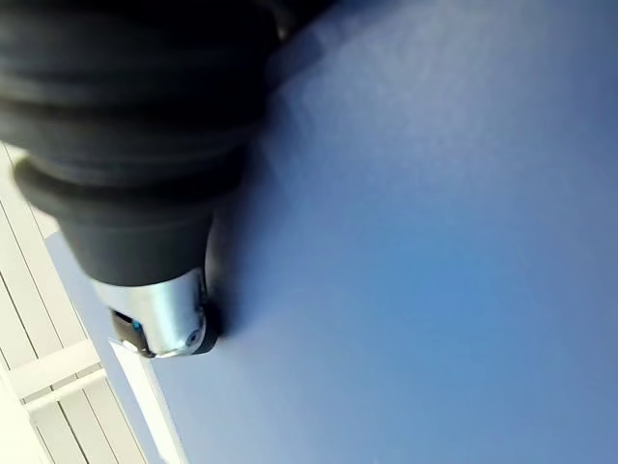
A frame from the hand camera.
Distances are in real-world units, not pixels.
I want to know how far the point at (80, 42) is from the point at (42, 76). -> 1.0 in
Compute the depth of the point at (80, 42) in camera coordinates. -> 3.1 in
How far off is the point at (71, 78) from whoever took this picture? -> 3.3 in
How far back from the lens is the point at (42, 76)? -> 3.6 in
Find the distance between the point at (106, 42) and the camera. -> 3.1 in
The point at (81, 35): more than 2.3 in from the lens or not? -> Yes
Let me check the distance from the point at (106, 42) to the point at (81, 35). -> 0.3 in
